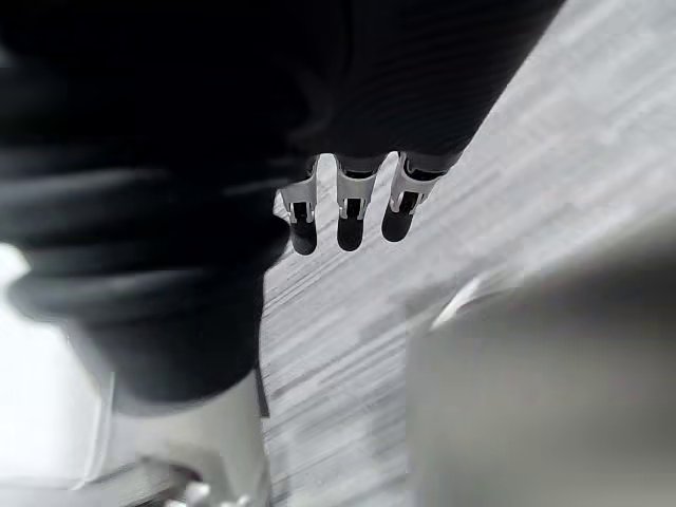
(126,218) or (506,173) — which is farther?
(506,173)

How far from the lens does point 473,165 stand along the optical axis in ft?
1.872

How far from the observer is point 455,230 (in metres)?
0.564

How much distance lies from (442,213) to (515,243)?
130 millimetres

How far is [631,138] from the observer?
18.51 inches

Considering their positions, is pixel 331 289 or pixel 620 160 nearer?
pixel 620 160

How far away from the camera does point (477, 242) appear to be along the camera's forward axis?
543 millimetres

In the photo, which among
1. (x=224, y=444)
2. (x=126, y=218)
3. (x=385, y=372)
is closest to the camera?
(x=126, y=218)

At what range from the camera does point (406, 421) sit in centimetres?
54.8

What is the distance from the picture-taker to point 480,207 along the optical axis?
1.811 feet

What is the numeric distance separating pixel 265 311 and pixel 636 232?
661 mm

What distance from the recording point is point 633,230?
1.470 ft

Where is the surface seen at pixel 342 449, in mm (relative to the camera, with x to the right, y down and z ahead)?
(24, 339, 591)

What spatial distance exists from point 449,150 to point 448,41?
32 mm

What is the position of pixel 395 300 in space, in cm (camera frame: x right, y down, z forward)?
(12.2, 6.4, 59.2)

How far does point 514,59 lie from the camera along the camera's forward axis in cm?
5.2

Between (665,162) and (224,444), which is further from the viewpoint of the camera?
(665,162)

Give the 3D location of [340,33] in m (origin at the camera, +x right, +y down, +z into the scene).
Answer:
(0.001, -0.029, 0.040)

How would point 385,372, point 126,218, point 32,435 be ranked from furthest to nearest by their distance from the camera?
1. point 385,372
2. point 32,435
3. point 126,218

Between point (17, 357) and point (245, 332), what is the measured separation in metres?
0.575

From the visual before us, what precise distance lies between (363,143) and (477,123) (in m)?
0.025

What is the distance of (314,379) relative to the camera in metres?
0.643

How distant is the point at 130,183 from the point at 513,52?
0.059 meters
